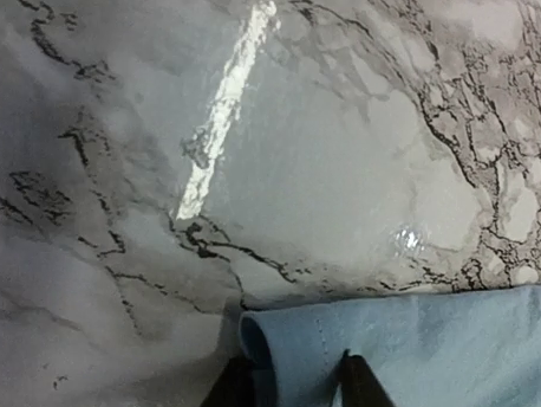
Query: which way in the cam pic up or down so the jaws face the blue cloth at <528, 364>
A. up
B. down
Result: B.
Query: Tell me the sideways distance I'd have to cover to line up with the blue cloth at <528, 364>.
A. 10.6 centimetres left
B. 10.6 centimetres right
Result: B.
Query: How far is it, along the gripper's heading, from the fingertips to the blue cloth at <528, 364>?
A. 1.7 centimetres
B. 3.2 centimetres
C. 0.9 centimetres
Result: B.
